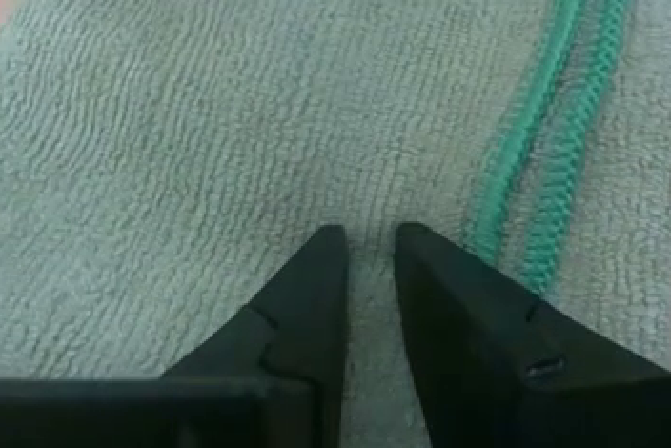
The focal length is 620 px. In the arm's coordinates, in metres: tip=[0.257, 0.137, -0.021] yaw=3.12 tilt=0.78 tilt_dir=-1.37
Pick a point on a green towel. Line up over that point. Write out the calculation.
Green towel: at (345, 25)
Going straight down, the gripper lands at: (373, 251)
Offset right in the picture ≈ -0.005 m
Offset up in the picture ≈ 0.051 m
Picture right, in the arm's axes = (cos(yaw), sin(yaw)) = (cos(3.12), sin(3.12)) = (-1.000, 0.022)
Picture up, in the arm's axes = (-sin(yaw), cos(yaw)) = (-0.022, -1.000)
Move = offset right × picture right + offset up × picture up = -0.005 × (-1.000, 0.022) + 0.051 × (-0.022, -1.000) = (0.004, -0.051) m
New position = tip + move = (0.257, 0.137) + (0.004, -0.051) = (0.261, 0.086) m
Distance to move = √(0.004² + (-0.051)²) = 0.051 m
Already lined up (within 0.02 m)? 0.051 ≥ 0.02, so no
